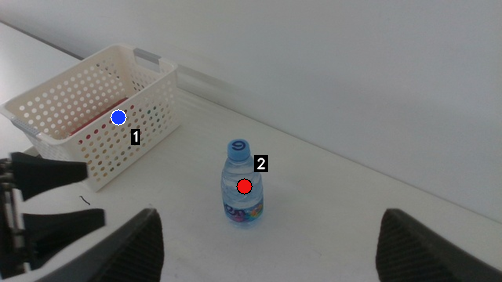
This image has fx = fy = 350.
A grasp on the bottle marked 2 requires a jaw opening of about six centimetres.
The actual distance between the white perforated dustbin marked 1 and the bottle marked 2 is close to twenty-six centimetres.
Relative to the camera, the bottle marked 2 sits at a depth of fifty-one centimetres.
